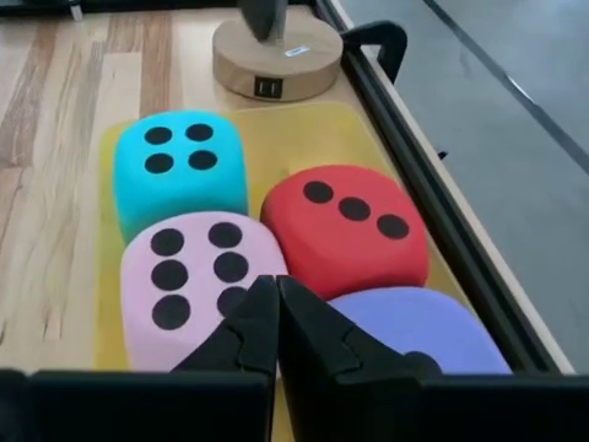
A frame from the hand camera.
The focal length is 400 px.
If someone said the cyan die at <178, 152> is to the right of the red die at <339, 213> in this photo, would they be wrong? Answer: yes
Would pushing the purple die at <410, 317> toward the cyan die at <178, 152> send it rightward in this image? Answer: no
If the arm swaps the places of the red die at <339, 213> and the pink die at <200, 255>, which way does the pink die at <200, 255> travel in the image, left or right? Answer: right
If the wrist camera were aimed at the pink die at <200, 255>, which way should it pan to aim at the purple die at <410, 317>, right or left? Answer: right
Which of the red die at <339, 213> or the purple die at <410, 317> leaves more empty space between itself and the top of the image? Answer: the purple die
